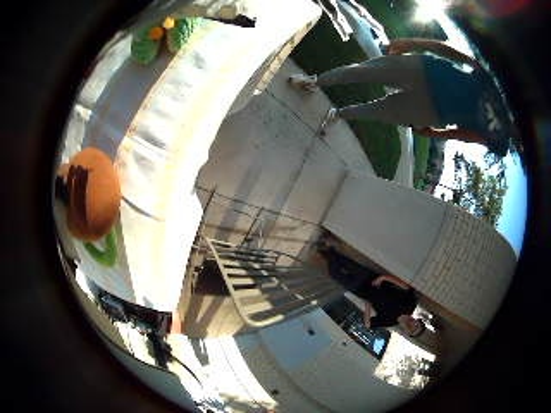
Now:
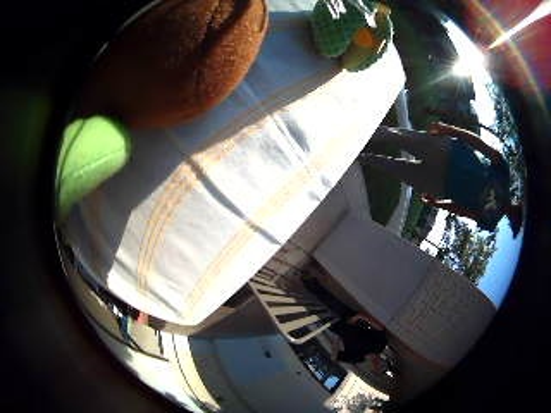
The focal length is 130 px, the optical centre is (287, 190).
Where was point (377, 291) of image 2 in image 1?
[395, 249]
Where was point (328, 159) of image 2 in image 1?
[180, 138]
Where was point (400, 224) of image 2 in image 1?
[409, 175]
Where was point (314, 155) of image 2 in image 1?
[162, 144]
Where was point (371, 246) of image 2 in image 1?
[378, 204]
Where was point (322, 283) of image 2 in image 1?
[340, 250]
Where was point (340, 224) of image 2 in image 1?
[342, 188]
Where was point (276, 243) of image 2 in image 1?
[174, 227]
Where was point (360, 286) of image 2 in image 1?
[377, 247]
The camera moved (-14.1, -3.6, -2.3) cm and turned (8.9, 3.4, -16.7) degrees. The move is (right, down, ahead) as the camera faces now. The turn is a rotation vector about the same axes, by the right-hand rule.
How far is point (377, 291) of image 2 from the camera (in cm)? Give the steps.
Match in image 1: (395, 249)
Lens distortion: too large to triangulate
Estimated depth ~ 87.1 cm
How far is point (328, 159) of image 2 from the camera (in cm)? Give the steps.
Match in image 1: (180, 138)
Lens distortion: too large to triangulate
Estimated depth ~ 12.9 cm
